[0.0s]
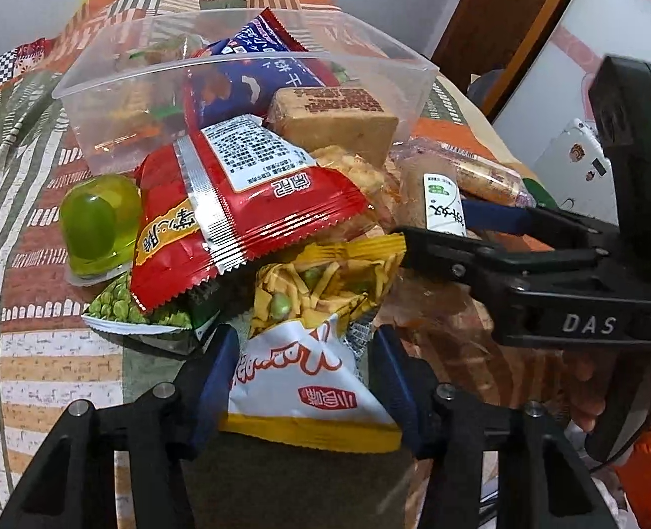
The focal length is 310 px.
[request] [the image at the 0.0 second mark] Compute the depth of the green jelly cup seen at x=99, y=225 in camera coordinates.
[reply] 10.6 cm
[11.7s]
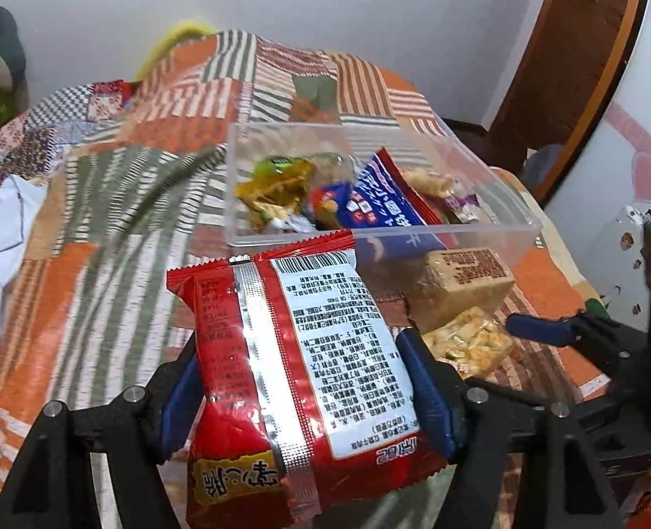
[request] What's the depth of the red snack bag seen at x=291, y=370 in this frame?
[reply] 9.1 cm
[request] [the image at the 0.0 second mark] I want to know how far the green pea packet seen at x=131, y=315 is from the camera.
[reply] 9.9 cm
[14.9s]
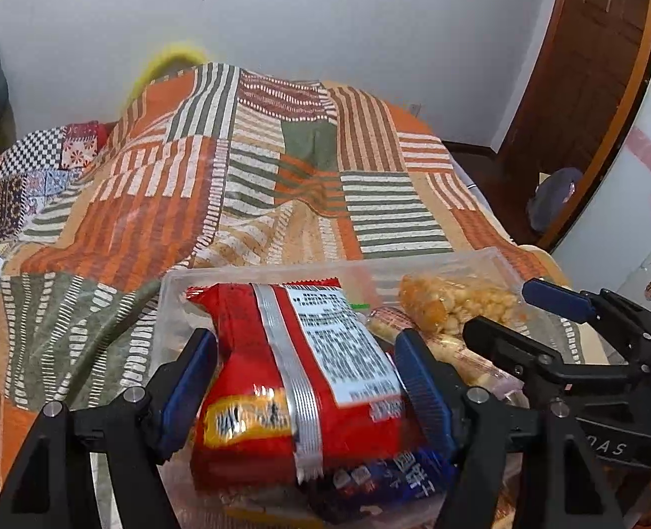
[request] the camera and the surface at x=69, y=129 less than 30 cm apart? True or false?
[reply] false
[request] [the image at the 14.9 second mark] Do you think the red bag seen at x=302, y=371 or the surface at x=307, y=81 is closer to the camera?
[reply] the red bag seen at x=302, y=371
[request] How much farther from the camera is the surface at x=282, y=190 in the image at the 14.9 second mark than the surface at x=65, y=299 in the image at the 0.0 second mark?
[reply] 31.8 cm
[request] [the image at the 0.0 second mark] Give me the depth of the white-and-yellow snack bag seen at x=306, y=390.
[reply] 9.0 cm
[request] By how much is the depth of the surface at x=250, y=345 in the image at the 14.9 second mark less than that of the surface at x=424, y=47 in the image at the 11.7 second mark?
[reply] 133.2 cm
